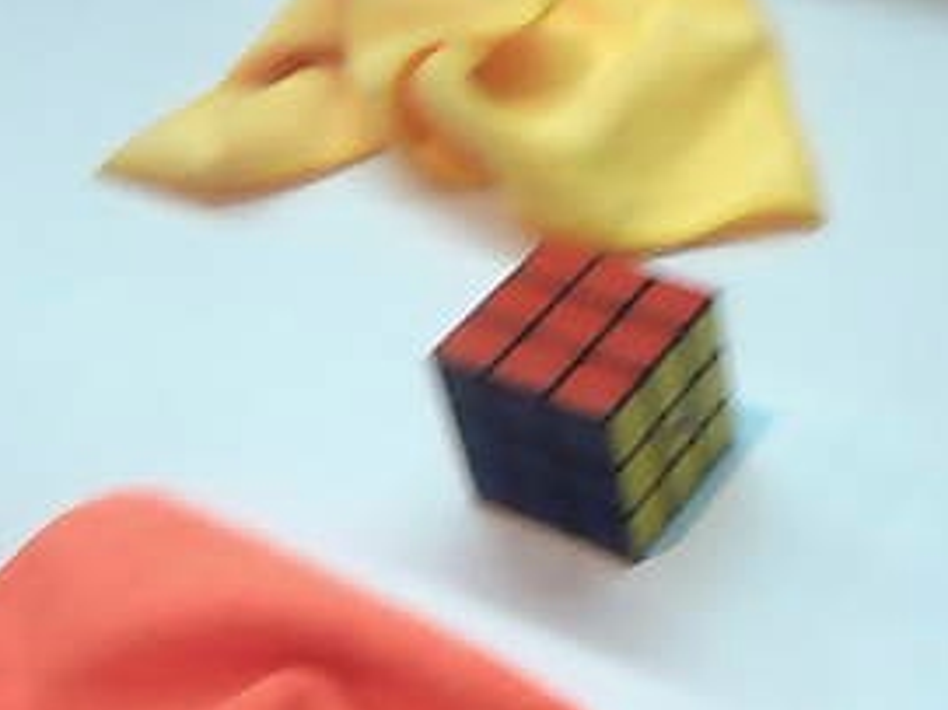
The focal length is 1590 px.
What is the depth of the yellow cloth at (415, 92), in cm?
60.5
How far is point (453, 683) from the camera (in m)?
0.39
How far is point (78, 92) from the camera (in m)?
0.64
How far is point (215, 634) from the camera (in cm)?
40.3
